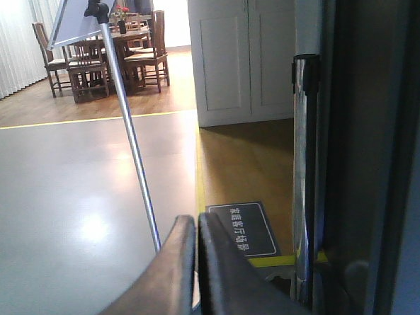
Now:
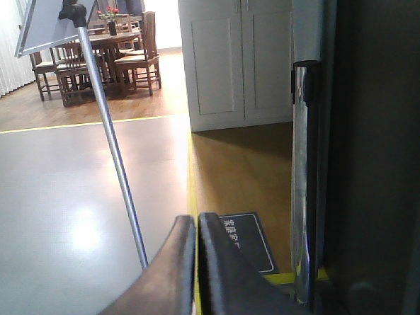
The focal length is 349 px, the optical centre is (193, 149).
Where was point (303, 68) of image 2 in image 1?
[303, 60]
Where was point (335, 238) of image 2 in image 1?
[333, 221]
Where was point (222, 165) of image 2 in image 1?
[228, 159]
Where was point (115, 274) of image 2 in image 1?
[128, 255]
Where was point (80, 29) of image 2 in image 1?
[103, 25]
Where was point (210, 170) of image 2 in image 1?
[217, 163]
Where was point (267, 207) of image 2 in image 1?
[271, 197]
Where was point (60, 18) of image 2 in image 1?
[86, 15]
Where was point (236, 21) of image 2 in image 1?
[244, 20]
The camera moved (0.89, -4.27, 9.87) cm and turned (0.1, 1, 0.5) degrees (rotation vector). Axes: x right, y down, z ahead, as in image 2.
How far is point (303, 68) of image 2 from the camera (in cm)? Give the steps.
In image 1: (303, 60)
Lens distortion: small
With the camera's turn undone = (303, 60) rotated by (-0.1, -1, -0.5) degrees = (296, 60)
Parallax in y = 60 - 68 = -8 px, too small to triangulate
Estimated depth ~ 84.4 cm
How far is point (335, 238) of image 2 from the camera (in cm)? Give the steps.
In image 1: (333, 221)
Lens distortion: small
With the camera's turn undone = (333, 221) rotated by (-0.1, -1, -0.5) degrees = (327, 220)
Parallax in y = 220 - 238 = -18 px
Pixels from centre = 220 - 149 = 71 px
Depth = (focal length * move down - pixels from centre * move ahead) / parallax = (349 * (-4.27) - 71 * 9.87) / (-18) = (-1490.23 - 700.77) / (-18) = -2191 / (-18) = 121.7 cm
